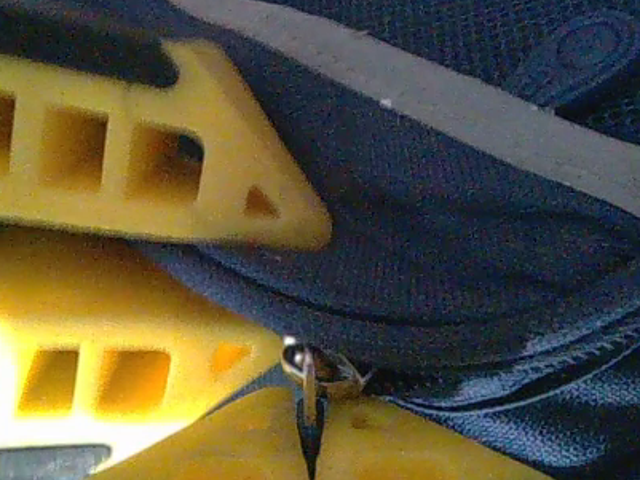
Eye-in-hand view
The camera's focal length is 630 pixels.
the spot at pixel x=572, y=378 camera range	3.6 inches.
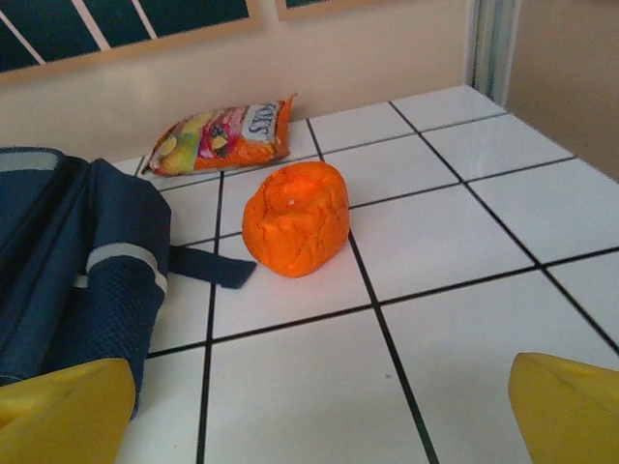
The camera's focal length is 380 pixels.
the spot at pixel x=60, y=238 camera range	9.2 inches.
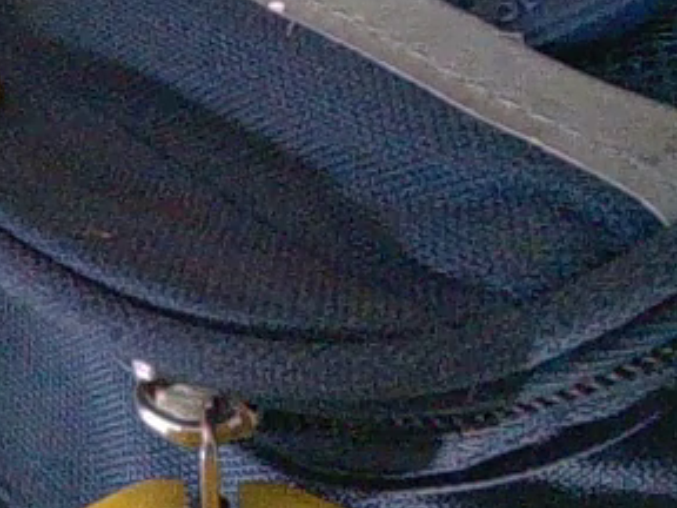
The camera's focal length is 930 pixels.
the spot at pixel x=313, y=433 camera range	3.8 inches.
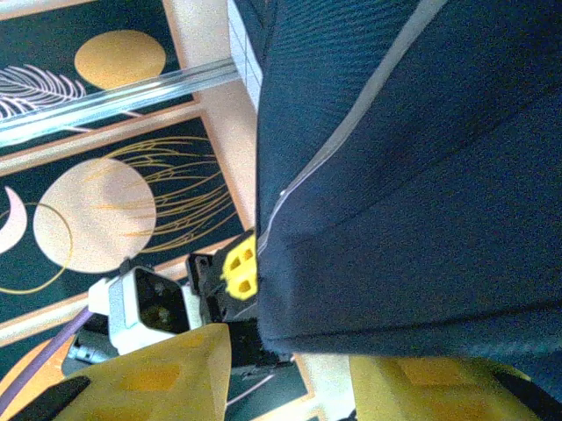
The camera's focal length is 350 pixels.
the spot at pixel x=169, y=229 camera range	29.5 inches.
